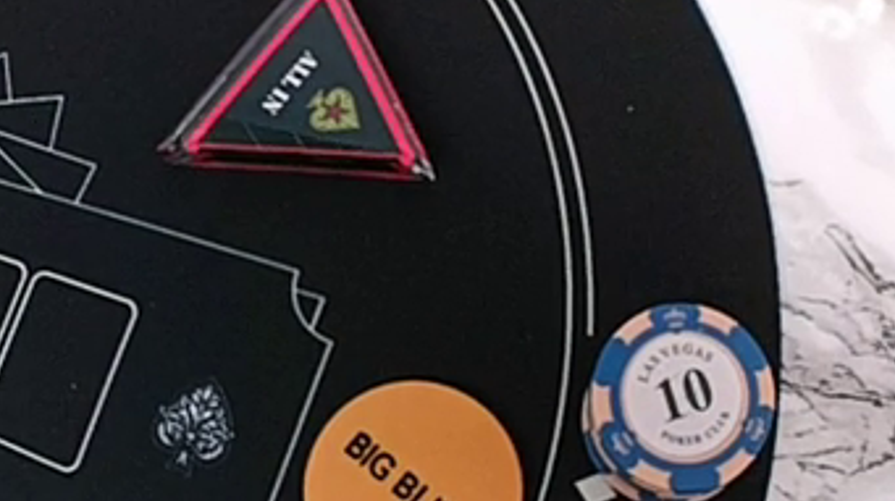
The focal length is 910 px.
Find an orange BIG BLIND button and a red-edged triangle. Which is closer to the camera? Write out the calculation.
Orange BIG BLIND button: pixel (410, 483), depth: about 19.9 cm
Red-edged triangle: pixel (305, 98), depth: about 22.4 cm
Compare the depths: 19.9 < 22.4
Closer to the camera: orange BIG BLIND button
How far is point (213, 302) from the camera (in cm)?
22.0
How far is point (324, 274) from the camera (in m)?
0.217
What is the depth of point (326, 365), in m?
0.212
